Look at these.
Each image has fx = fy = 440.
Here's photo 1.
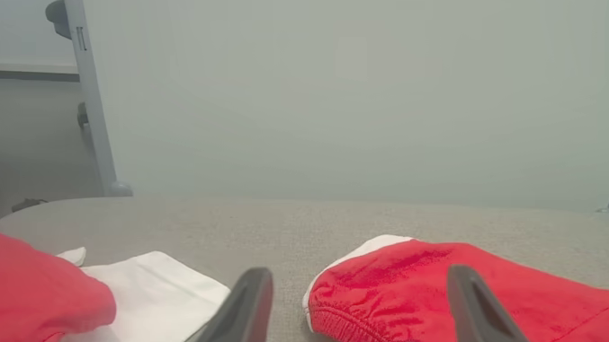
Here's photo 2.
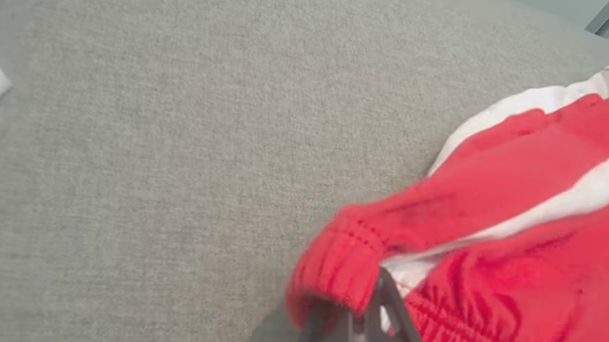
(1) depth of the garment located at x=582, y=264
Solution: 6.2 inches
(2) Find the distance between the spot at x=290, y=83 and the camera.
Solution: 7.8 inches
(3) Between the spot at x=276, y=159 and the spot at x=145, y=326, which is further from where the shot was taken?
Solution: the spot at x=276, y=159
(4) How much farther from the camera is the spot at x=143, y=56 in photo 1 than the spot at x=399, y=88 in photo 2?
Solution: 22.5 inches
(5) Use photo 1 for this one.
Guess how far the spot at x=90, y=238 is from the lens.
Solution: 17.5 inches
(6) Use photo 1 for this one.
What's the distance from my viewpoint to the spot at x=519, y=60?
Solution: 29.3 inches
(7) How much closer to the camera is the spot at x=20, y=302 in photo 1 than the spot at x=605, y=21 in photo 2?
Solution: 17.7 inches
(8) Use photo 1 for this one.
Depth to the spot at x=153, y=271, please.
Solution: 13.1 inches
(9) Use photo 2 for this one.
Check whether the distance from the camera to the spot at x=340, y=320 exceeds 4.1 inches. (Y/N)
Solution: N
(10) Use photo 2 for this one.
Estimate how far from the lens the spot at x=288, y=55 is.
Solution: 8.3 inches
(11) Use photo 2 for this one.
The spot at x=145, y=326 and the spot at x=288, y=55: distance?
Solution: 5.3 inches
